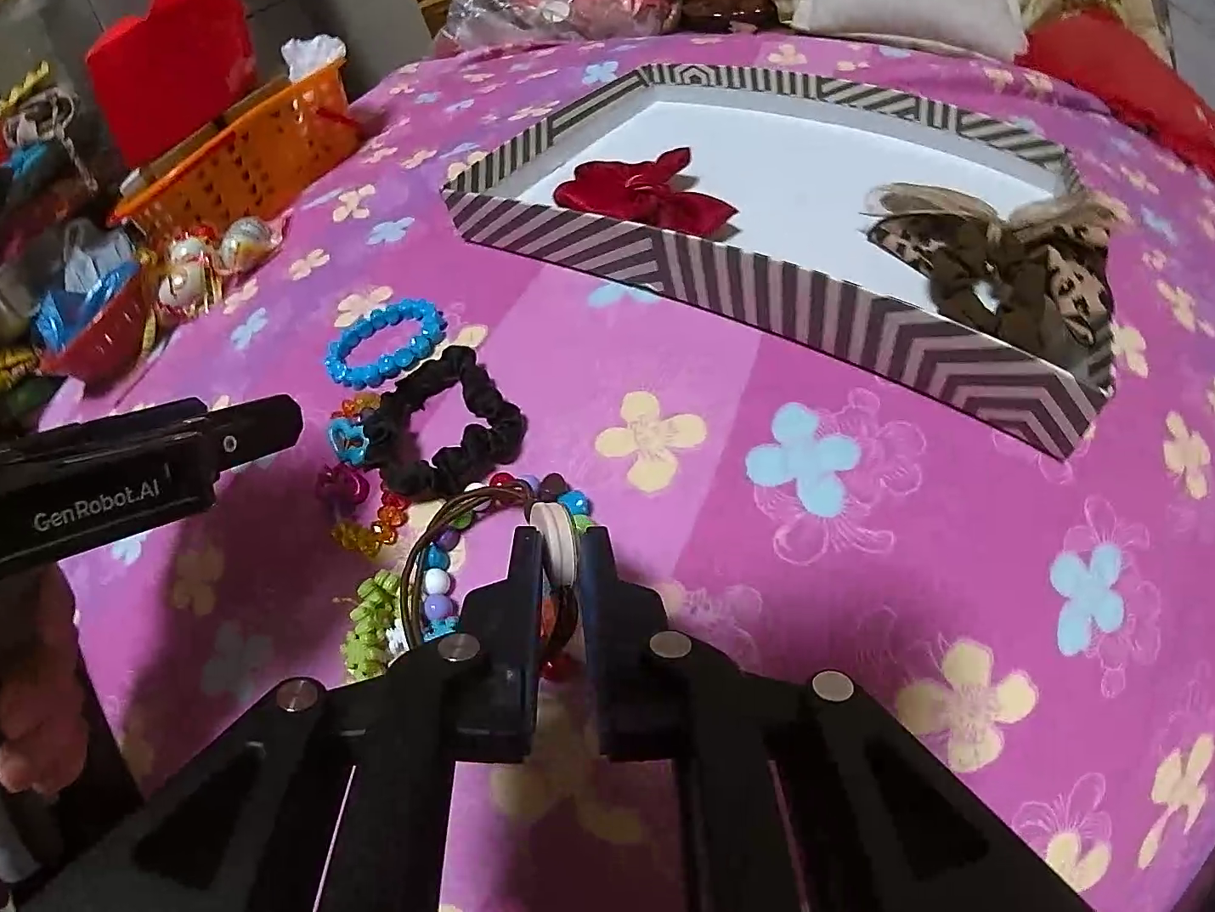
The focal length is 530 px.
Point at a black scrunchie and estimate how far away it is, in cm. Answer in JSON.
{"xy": [451, 468], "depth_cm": 17.9}
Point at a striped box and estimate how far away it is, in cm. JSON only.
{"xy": [999, 384], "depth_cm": 12.2}
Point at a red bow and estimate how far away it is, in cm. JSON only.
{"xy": [630, 192], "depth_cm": 24.1}
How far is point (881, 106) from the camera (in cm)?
25.1
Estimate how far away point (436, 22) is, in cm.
116.2
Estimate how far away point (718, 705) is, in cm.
6.0
